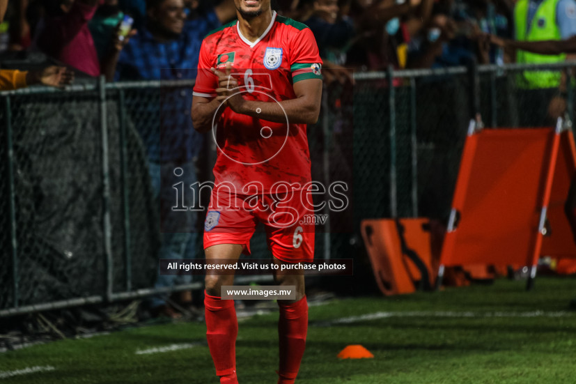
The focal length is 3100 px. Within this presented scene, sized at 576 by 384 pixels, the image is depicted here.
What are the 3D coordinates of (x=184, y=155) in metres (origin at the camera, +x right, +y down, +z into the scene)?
(-0.82, -0.29, 24.76)

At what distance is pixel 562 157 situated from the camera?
26665 millimetres

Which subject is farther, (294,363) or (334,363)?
(334,363)

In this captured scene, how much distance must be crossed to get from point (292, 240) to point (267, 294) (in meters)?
0.65

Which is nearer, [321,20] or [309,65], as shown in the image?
[309,65]

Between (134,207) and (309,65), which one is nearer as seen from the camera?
(309,65)

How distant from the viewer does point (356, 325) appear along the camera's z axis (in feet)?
76.2

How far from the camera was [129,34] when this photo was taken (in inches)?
941

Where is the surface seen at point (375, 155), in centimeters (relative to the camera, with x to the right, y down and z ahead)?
(78, -32, 2749)

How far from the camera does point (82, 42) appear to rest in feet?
78.9

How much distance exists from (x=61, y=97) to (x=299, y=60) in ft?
27.4

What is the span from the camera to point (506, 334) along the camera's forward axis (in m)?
21.8

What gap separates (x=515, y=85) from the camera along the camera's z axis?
97.9 feet

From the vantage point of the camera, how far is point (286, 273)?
1492 centimetres

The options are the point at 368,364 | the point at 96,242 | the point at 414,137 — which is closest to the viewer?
the point at 368,364

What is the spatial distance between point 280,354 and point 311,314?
9562 millimetres

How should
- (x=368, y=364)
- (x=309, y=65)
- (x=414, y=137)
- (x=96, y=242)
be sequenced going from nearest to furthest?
(x=309, y=65), (x=368, y=364), (x=96, y=242), (x=414, y=137)

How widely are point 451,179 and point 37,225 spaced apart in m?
7.03

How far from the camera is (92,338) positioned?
22.5 metres

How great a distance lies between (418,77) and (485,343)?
7.35 m

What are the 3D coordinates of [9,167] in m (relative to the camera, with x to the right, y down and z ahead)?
(-1.99, -0.17, 22.07)

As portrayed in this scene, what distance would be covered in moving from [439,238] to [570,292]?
1708mm

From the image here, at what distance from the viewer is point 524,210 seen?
26.1 metres
